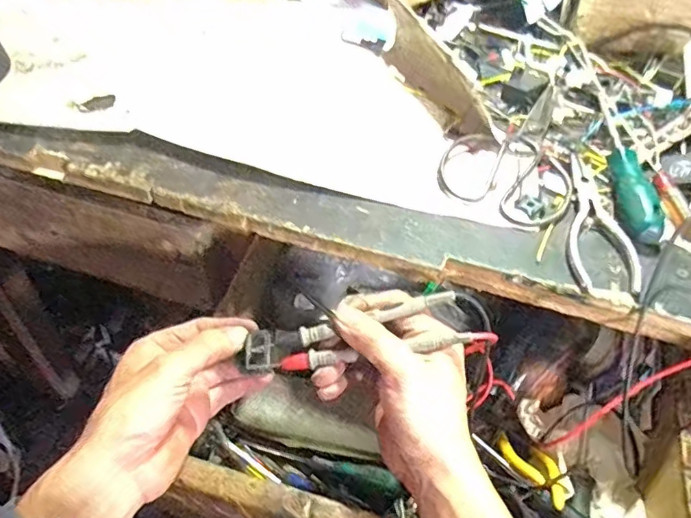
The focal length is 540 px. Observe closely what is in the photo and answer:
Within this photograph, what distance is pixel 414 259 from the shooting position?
41.0 cm

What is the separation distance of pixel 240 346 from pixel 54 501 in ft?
0.455

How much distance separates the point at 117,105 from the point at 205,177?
5.71 inches

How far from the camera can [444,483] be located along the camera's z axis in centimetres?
33.0

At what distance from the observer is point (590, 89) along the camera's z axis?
0.553 metres

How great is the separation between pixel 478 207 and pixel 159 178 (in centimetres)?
27.0

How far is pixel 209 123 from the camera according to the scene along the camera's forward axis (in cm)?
59.0

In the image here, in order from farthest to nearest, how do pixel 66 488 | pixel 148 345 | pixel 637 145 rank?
pixel 637 145
pixel 148 345
pixel 66 488

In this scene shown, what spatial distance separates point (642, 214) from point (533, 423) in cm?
20.2

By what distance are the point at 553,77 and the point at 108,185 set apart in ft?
1.501

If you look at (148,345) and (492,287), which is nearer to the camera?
(148,345)

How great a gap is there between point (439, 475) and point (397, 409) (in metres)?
0.045

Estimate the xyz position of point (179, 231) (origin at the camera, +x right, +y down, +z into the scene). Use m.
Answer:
(-0.161, -0.027, 0.520)

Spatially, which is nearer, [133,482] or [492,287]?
[133,482]

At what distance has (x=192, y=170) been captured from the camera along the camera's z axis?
46.3 centimetres

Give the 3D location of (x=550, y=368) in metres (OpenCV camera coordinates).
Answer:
(0.192, 0.103, 0.515)

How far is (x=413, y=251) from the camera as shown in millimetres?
415

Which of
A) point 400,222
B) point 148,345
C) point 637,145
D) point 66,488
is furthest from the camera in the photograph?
point 637,145

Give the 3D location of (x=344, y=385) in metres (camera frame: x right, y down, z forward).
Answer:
(-0.001, 0.087, 0.379)

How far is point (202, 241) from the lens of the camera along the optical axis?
529 mm

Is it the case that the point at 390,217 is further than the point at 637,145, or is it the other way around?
the point at 637,145

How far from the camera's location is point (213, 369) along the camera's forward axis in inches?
16.54

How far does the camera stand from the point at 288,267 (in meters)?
0.566
